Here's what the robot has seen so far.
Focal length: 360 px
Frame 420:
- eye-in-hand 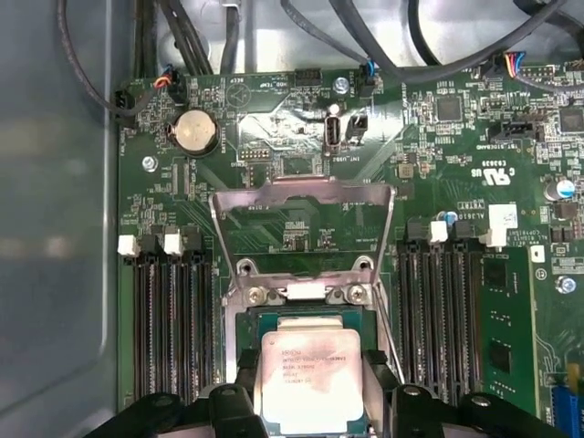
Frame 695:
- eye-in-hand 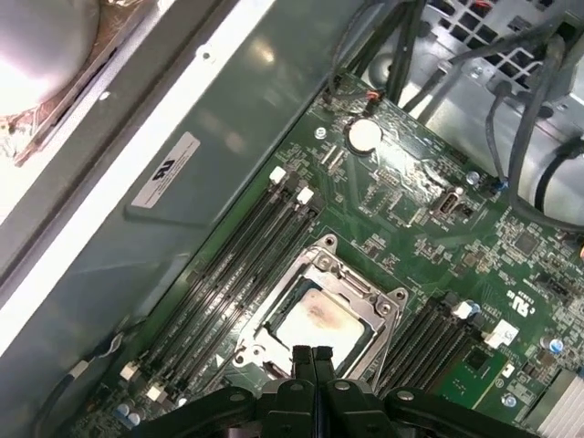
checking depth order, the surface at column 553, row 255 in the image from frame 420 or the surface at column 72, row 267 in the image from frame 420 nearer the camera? The surface at column 72, row 267 in the image from frame 420 is nearer.
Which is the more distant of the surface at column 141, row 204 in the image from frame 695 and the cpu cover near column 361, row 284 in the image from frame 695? Farther: the cpu cover near column 361, row 284 in the image from frame 695
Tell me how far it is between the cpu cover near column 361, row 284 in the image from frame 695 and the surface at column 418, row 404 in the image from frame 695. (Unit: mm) approx 121 mm
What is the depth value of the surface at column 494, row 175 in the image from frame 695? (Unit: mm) Roughly 239 mm from the viewpoint.
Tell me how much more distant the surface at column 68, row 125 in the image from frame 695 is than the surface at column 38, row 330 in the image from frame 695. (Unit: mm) Around 137 mm deeper.
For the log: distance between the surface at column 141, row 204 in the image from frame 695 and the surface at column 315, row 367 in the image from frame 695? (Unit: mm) About 85 mm.
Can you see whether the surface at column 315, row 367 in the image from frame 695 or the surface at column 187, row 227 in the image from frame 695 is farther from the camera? The surface at column 187, row 227 in the image from frame 695 is deeper.
